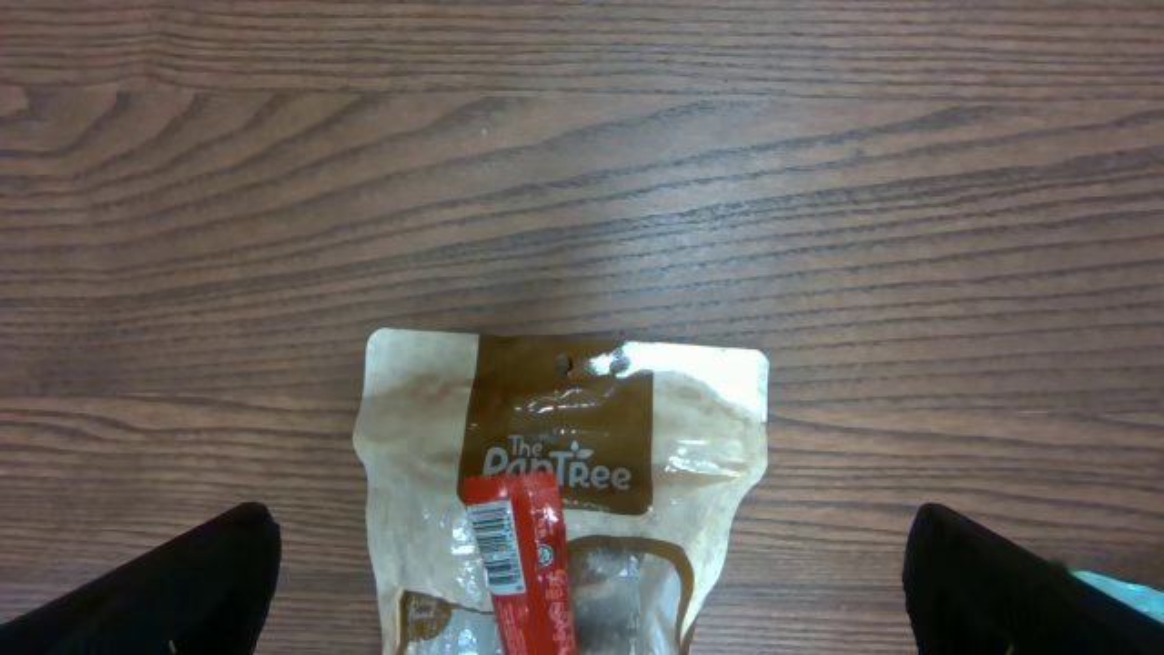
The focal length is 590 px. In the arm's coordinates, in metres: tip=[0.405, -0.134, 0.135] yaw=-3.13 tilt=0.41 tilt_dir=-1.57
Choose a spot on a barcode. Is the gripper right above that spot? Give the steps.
Barcode: pixel (491, 515)
Spot straight below the gripper: (580, 401)
Gap right in the picture ~ -0.030 m
Gap up in the picture ~ -0.036 m
Picture right, in the arm's axes = (cos(yaw), sin(yaw)) = (cos(-3.13), sin(-3.13)) = (-1.000, -0.012)
Picture up, in the arm's axes = (-sin(yaw), cos(yaw)) = (0.012, -1.000)
Move = gap right * picture right + gap up * picture up = -0.030 * (-1.000, -0.012) + (-0.036) * (0.012, -1.000) = (0.030, 0.036) m
Target = tip + move = (0.405, -0.134) + (0.030, 0.036) = (0.435, -0.098) m
Distance to move = sqrt(0.030**2 + 0.036**2) = 0.047 m
Lined up (within 0.02 m)? 0.047 >= 0.02, so no
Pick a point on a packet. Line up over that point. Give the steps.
Packet: pixel (632, 417)
Spot straight below the gripper: (580, 401)
Gap right in the picture ~ 0.020 m
Gap up in the picture ~ -0.005 m
Picture right, in the arm's axes = (cos(yaw), sin(yaw)) = (cos(-3.13), sin(-3.13)) = (-1.000, -0.012)
Picture up, in the arm's axes = (-sin(yaw), cos(yaw)) = (0.012, -1.000)
Move = gap right * picture right + gap up * picture up = 0.020 * (-1.000, -0.012) + (-0.005) * (0.012, -1.000) = (-0.020, 0.005) m
Target = tip + move = (0.405, -0.134) + (-0.020, 0.005) = (0.385, -0.129) m
Distance to move = sqrt((-0.020)**2 + 0.005**2) = 0.021 m
Lined up to begin with (within 0.02 m)? 0.021 >= 0.02, so no
